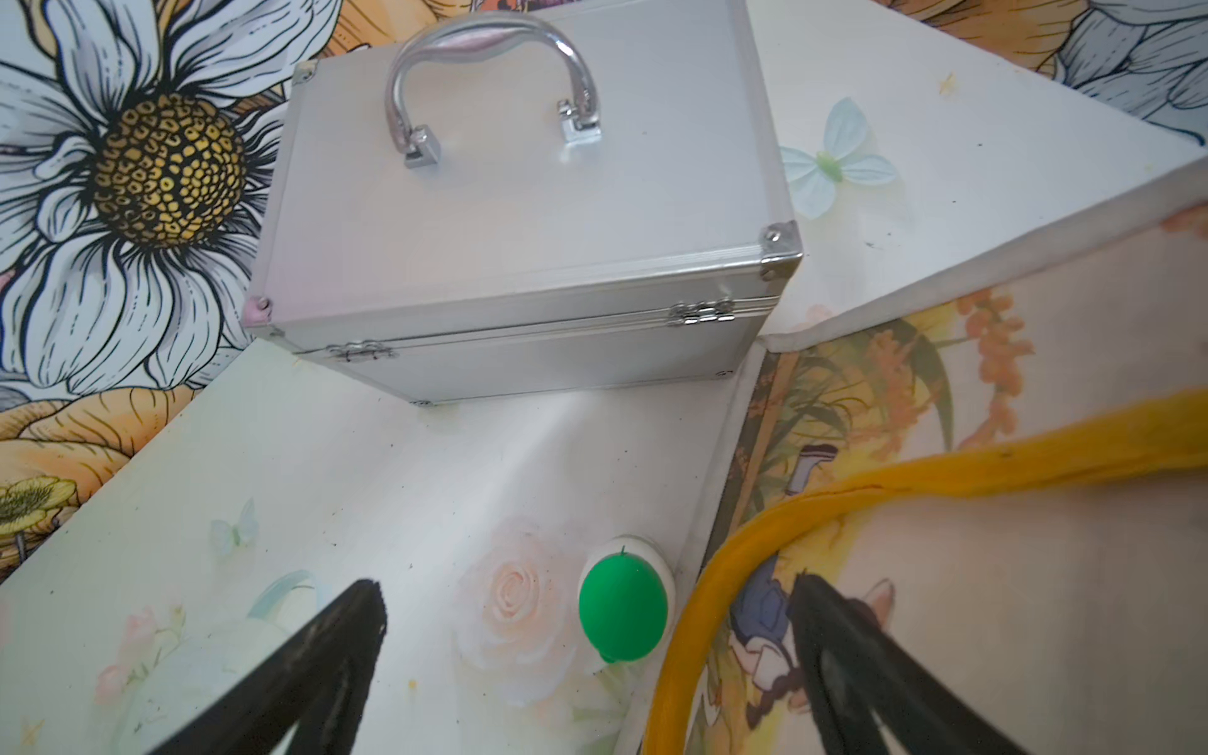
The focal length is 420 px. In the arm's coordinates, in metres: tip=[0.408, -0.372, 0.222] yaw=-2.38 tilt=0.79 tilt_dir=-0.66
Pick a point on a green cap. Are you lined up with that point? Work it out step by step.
Green cap: pixel (623, 617)
Spot straight below the gripper: (627, 555)
Gap right in the picture ≈ -0.002 m
Gap up in the picture ≈ -0.024 m
Picture right, in the arm's axes = (cos(yaw), sin(yaw)) = (cos(-2.38), sin(-2.38)) = (-0.724, -0.690)
Picture up, in the arm's axes = (-sin(yaw), cos(yaw)) = (0.690, -0.724)
Move = gap right * picture right + gap up * picture up = -0.002 * (-0.724, -0.690) + (-0.024) * (0.690, -0.724) = (-0.015, 0.019) m
Target = tip + move = (0.408, -0.372) + (-0.015, 0.019) = (0.393, -0.353) m
Length of the move = sqrt((-0.015)^2 + 0.019^2) = 0.024 m
Lined up (within 0.02 m)? 0.024 >= 0.02, so no
